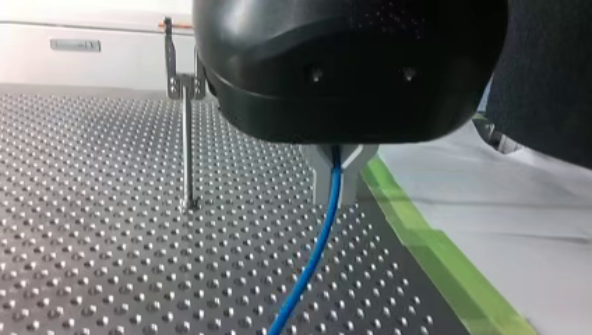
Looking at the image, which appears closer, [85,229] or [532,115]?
[85,229]

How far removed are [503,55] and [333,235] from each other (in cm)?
61.5

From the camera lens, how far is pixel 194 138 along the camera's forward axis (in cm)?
56.5

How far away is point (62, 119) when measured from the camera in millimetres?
574

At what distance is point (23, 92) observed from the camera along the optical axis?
65.4 centimetres

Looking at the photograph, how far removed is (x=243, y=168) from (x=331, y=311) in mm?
243

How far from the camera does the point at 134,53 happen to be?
1106mm

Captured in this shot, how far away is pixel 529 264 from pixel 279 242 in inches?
8.97

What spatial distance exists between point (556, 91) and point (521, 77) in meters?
0.079

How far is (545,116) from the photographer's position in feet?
2.262

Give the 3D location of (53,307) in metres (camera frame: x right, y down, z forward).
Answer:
(-0.162, 0.083, 0.279)

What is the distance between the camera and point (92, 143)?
0.516 meters

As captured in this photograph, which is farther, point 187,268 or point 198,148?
point 198,148

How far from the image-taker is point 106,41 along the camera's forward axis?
108.4 cm

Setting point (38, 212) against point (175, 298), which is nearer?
point (175, 298)

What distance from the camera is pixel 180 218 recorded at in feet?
1.276

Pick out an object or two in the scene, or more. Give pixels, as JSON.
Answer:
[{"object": "blue cable", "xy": [314, 258]}]

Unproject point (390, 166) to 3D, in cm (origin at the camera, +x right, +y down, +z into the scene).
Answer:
(11.7, -1.8, 55.5)
